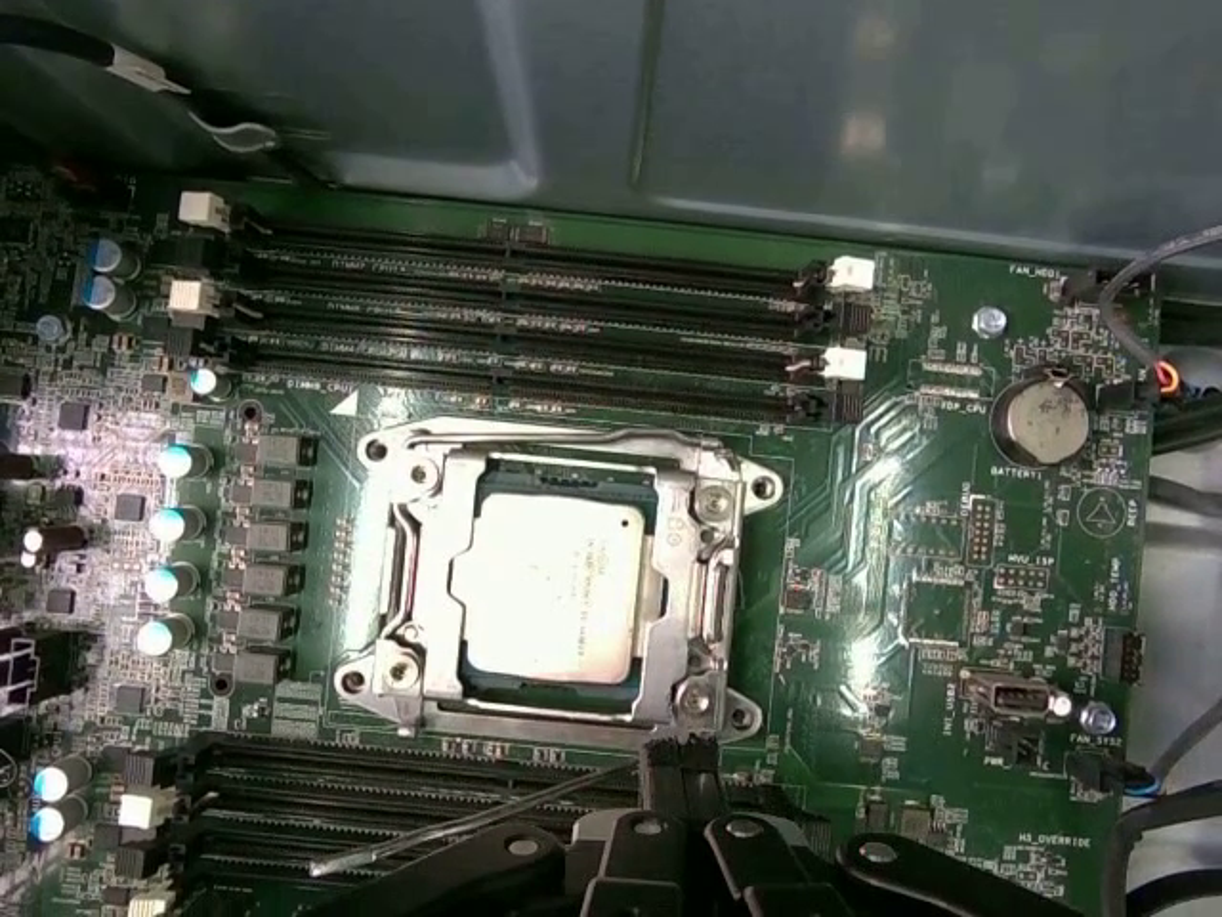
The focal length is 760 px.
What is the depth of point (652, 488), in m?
0.18
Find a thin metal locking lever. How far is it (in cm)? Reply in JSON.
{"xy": [417, 837], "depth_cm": 17.6}
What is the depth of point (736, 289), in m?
0.18
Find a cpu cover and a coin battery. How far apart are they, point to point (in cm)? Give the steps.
Cpu cover: pixel (711, 575), depth ≈ 17.7 cm
Coin battery: pixel (1049, 419), depth ≈ 17.9 cm
Offset in the image plane ≈ 8.9 cm
Depth offset = 17.9 - 17.7 = 0.2 cm
Straight-line distance = √(offset in the image plane² + depth offset²) = √(8.9² + 0.2²) = 8.9 cm
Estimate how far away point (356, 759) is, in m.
0.18
